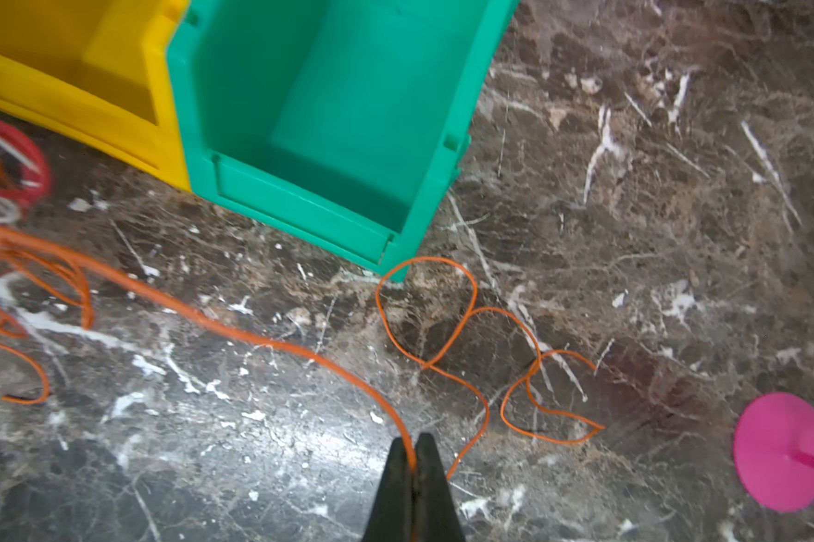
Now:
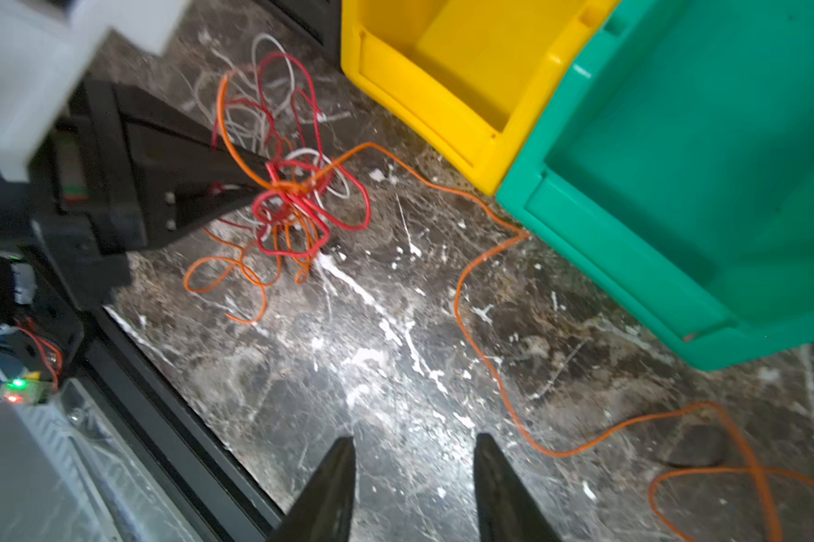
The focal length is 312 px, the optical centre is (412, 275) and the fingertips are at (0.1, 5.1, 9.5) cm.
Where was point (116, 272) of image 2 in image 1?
out of view
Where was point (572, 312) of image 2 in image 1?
[319, 276]
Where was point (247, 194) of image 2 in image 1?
out of view
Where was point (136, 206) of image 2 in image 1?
out of view
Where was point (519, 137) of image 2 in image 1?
[173, 126]
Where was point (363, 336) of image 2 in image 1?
[116, 383]
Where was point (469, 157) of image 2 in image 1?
[151, 161]
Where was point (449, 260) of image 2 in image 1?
[191, 268]
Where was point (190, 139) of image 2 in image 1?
out of view
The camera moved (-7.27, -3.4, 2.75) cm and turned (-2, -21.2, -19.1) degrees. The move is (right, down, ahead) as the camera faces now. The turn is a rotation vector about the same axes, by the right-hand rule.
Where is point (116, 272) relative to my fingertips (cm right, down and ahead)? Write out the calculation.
Match in image 1: out of view, so can't triangulate
Estimated depth ≈ 13.4 cm
Right of the camera = (x − centre x) × depth / focal length = (116 − 412) × 13.4 / 312 = -12.7 cm
Down from the camera = (y − centre y) × depth / focal length = (272 − 275) × 13.4 / 312 = -0.1 cm
From the fingertips = (right, down, depth) − fingertips = (-12.7, -0.1, 13.4) − (0.1, 5.1, 9.5) = (-12.8, -5.2, 3.9) cm
If I closed now, would that point be between the fingertips? no
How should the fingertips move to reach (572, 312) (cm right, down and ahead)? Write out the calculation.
Match in image 1: (319, 276)
Lens distortion: small
Without the rotation = (319, 276) rotated by (2, 21.2, 19.1) degrees = (441, 255)
Shift in x = 441 − 572 = -131 px
Pixels from centre = 441 − 412 = 29 px
Depth = (focal length × move right − pixels from centre × move ahead) / shift = (312 × (-7.27) − 29 × 2.75) / (-131) = (-2268.24 − 79.75) / (-131) = -2347.99 / (-131) = 17.9 cm
Right of the camera = (x − centre x) × depth / focal length = (572 − 412) × 17.9 / 312 = 9.2 cm
Down from the camera = (y − centre y) × depth / focal length = (312 − 275) × 17.9 / 312 = 2.1 cm
From the fingertips = (right, down, depth) − fingertips = (9.2, 2.1, 17.9) − (0.1, 5.1, 9.5) = (9.1, -3.0, 8.4) cm
If I closed now, would that point be between the fingertips? no
